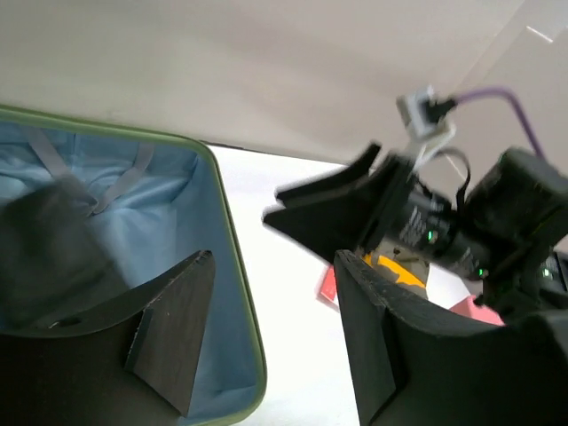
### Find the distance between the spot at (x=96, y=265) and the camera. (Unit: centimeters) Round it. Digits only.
43

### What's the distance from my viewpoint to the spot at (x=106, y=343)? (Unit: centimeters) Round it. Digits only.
6

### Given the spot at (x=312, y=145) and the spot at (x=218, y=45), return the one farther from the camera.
spot at (x=312, y=145)

